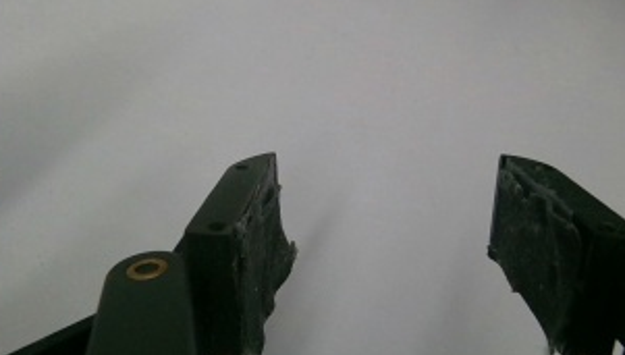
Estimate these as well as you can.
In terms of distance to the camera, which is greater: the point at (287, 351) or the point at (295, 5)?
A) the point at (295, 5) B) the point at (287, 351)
A

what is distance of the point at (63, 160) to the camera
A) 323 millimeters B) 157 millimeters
B

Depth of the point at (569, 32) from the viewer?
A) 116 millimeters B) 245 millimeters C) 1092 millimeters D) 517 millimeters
B

